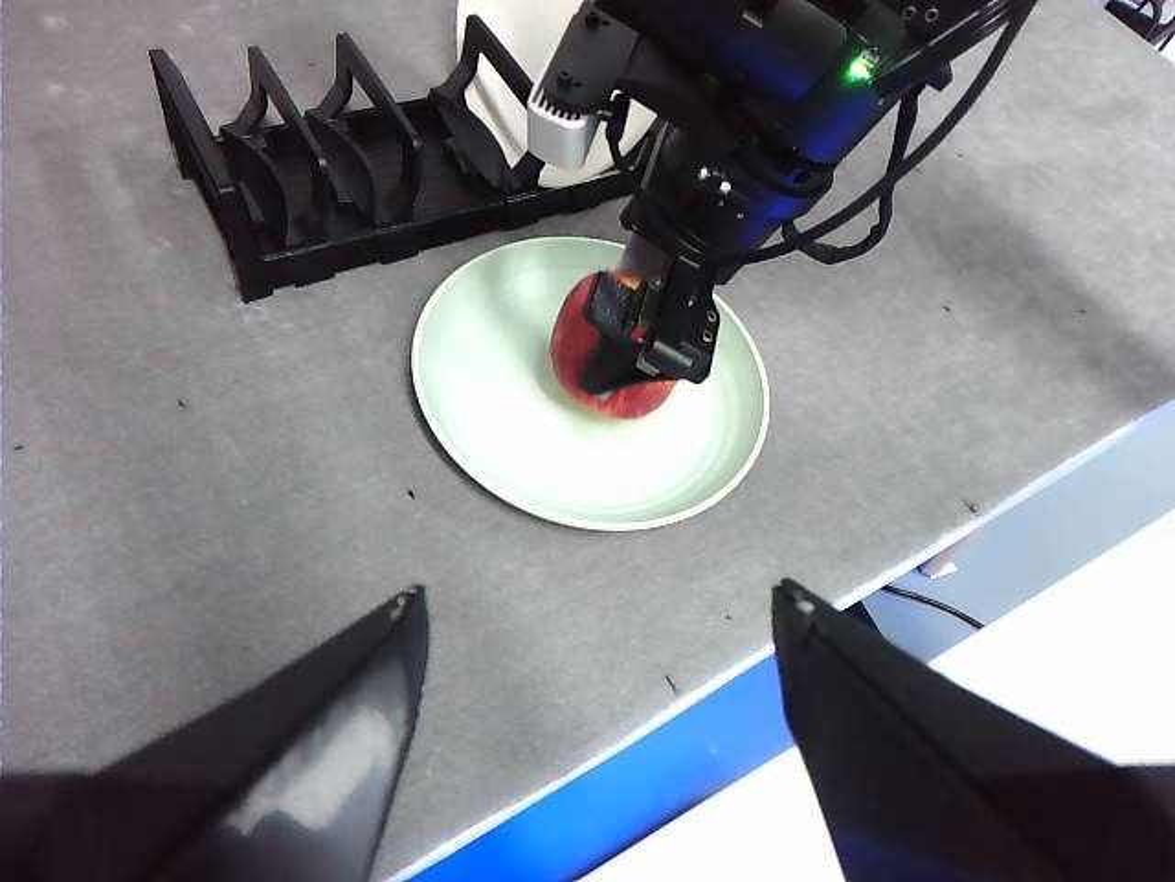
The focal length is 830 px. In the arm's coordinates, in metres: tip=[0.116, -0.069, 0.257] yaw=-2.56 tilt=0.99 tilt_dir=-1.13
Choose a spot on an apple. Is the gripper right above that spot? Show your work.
Apple: at (573, 335)
Spot straight below the gripper: (480, 871)
Offset right in the image ≈ 0.024 m
Offset up in the image ≈ 0.235 m
Image right, in the arm's axes = (cos(yaw), sin(yaw)) = (cos(-2.56), sin(-2.56)) = (-0.836, -0.549)
Image up, in the arm's axes = (-sin(yaw), cos(yaw)) = (0.549, -0.836)
Move = offset right × image right + offset up × image up = 0.024 × (-0.836, -0.549) + 0.235 × (0.549, -0.836) = (0.109, -0.210) m
New position = tip + move = (0.116, -0.069) + (0.109, -0.210) = (0.225, -0.279) m
Distance to move = √(0.109² + (-0.210)²) = 0.237 m
Lined up (within 0.02 m)? 0.237 ≥ 0.02, so no
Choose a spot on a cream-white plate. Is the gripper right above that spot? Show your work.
Cream-white plate: at (584, 469)
Spot straight below the gripper: (480, 871)
Offset right in the image ≈ 0.041 m
Offset up in the image ≈ 0.191 m
Image right, in the arm's axes = (cos(yaw), sin(yaw)) = (cos(-2.56), sin(-2.56)) = (-0.836, -0.549)
Image up, in the arm's axes = (-sin(yaw), cos(yaw)) = (0.549, -0.836)
Move = offset right × image right + offset up × image up = 0.041 × (-0.836, -0.549) + 0.191 × (0.549, -0.836) = (0.071, -0.182) m
New position = tip + move = (0.116, -0.069) + (0.071, -0.182) = (0.187, -0.251) m
Distance to move = √(0.071² + (-0.182)²) = 0.195 m
Lined up (within 0.02 m)? 0.195 ≥ 0.02, so no
